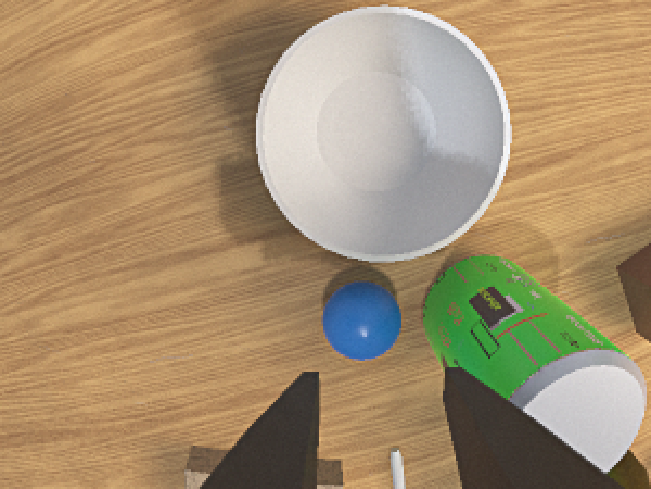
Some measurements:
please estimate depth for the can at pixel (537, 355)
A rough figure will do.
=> Around 16 centimeters.
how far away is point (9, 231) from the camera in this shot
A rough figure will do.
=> Around 25 centimeters.
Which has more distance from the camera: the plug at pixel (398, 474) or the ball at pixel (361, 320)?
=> The plug.
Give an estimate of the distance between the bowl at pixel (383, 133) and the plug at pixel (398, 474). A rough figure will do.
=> Around 21 centimeters.
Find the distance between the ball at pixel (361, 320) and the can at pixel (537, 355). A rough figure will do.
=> Around 9 centimeters.
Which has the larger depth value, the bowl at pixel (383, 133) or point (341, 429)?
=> Point (341, 429).
